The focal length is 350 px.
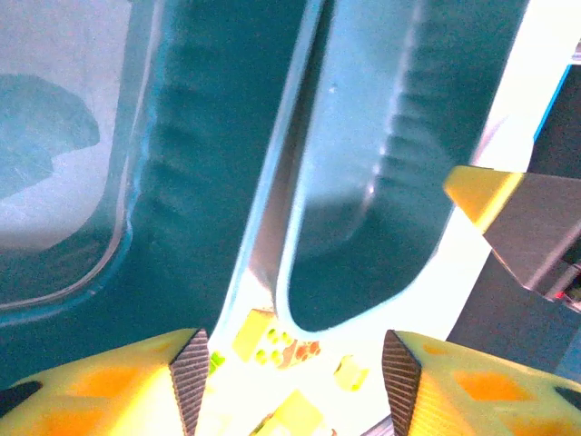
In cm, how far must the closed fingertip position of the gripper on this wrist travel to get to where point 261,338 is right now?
14.6

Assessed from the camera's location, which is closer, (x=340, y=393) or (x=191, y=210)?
(x=191, y=210)

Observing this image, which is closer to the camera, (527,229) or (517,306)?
(527,229)

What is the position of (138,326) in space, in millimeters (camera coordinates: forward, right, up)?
(135, -58, -42)

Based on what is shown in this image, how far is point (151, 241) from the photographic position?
14.8 cm

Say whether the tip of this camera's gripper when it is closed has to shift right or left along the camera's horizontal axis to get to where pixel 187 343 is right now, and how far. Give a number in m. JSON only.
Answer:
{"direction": "left", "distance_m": 0.025}

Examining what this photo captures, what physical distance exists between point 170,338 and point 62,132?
90 millimetres

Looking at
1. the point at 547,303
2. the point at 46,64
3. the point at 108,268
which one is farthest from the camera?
the point at 547,303

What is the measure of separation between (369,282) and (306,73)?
0.516 feet

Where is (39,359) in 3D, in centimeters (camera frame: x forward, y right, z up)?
(11.8, -8.5, -4.8)

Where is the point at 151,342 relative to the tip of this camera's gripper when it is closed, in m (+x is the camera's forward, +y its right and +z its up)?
(-0.014, -0.033, 0.006)

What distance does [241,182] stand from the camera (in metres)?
0.117

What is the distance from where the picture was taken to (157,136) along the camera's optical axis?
0.464 ft

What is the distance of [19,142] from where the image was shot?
0.384 feet

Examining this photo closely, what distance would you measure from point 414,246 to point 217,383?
0.167 m

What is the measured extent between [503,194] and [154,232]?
165 millimetres

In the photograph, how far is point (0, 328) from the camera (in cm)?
12.7

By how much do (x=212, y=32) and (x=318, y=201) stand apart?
13.7 cm

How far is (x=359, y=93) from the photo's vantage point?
0.743 ft

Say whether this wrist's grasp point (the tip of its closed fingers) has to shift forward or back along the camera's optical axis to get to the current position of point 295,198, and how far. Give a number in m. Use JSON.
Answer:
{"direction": "forward", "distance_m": 0.025}

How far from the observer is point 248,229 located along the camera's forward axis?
117 millimetres

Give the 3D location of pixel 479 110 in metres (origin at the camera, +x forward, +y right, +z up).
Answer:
(0.221, 0.119, 0.067)

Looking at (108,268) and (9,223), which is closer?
(9,223)

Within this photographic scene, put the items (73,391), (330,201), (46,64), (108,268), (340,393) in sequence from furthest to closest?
(340,393)
(330,201)
(108,268)
(46,64)
(73,391)

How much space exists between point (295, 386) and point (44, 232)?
265 mm

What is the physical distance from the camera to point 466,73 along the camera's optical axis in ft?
0.734

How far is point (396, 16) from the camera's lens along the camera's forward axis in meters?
0.222
